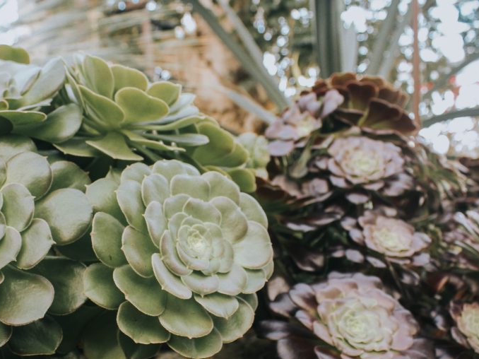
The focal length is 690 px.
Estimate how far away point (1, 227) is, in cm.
51.3
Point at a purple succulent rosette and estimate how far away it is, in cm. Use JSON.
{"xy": [348, 357], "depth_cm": 61.5}
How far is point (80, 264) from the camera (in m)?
0.560
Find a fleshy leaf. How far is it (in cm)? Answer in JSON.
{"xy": [22, 297], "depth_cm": 51.0}
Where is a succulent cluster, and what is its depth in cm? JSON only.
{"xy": [401, 244], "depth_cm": 74.5}
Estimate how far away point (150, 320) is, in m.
0.549
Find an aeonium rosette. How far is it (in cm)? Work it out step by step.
Pixel: (174, 259)
Opposite edges: (169, 345), (180, 162)
Apparent span = sqrt((180 - 169)^2 + (345 - 162)^2) = 183 px
Actual span: about 14.9 cm
Depth = focal length * actual span / apparent span = 690 * 14.9 / 183 = 56.2 cm
